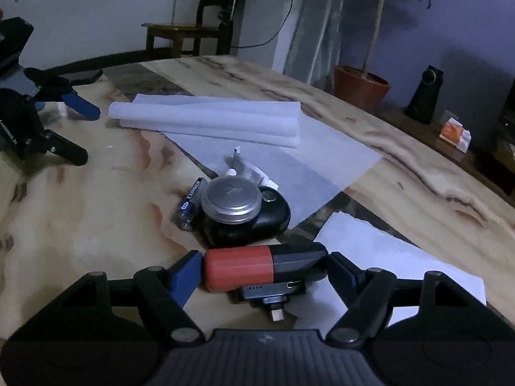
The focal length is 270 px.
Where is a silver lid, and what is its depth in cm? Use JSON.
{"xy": [232, 199], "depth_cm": 16.8}
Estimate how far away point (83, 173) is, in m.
0.219
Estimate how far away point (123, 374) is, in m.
0.039
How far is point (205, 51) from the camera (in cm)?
170.0
